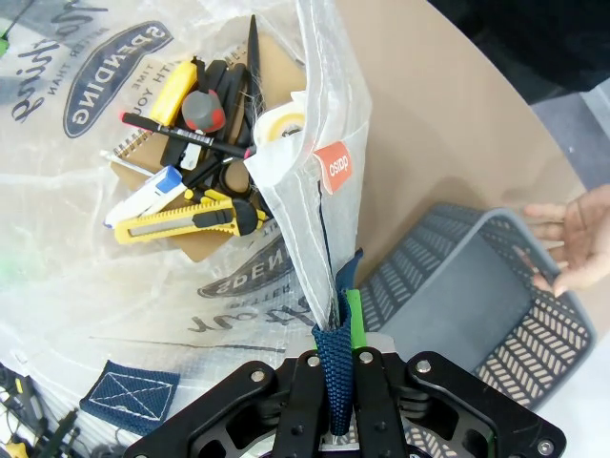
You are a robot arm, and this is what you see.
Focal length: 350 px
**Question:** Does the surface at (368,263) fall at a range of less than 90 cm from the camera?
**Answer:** Yes.

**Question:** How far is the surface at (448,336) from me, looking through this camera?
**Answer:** 39 cm.

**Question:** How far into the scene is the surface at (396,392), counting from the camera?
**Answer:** 9 cm.

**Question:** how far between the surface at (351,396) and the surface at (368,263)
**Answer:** 29 cm.

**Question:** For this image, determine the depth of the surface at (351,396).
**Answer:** 10 cm.

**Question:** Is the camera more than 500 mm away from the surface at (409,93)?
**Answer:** No.

